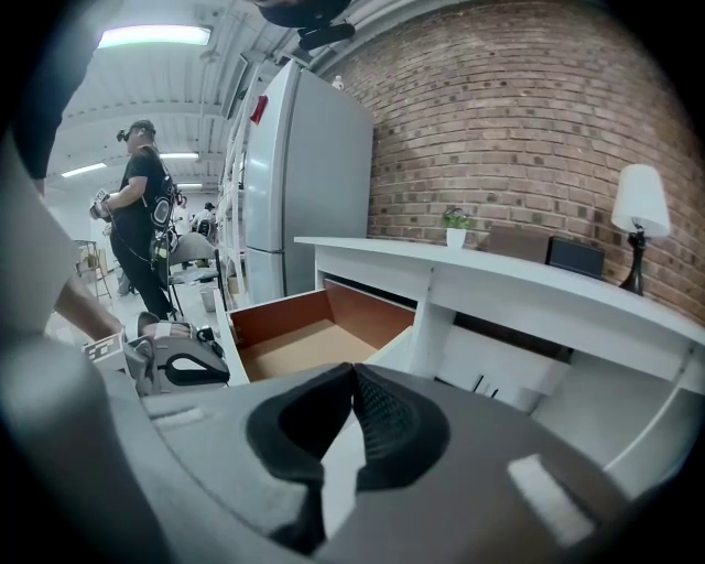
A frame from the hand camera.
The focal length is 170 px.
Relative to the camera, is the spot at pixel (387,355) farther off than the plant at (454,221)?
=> No
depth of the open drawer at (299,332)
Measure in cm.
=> 43.8 cm
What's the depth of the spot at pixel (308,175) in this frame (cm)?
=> 59.3 cm
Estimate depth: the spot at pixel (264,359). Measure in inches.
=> 12.8 in
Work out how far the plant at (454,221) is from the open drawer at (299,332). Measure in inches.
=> 24.6 in
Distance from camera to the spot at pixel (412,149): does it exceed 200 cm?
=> No
